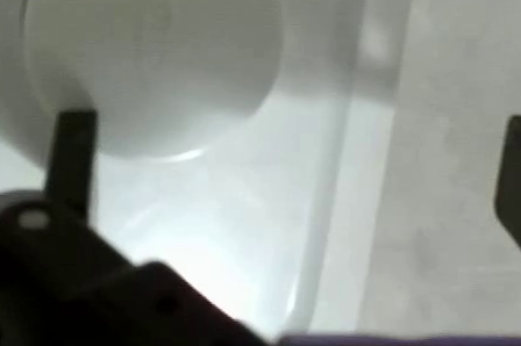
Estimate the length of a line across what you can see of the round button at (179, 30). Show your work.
Actual span: about 5.4 cm
Endpoints: (23, 30), (282, 30)
Span in pixels = 282 - 23 = 259 px
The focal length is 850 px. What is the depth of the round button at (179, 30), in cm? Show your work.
Depth = focal length * actual span / span in pixels = 850 * 5.4 / 259 = 17.7 cm
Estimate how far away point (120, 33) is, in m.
0.18
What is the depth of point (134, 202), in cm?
18.4
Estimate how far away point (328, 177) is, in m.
0.19
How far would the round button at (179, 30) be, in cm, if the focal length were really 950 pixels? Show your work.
Depth = focal length * actual span / span in pixels = 950 * 5.4 / 259 = 19.8 cm
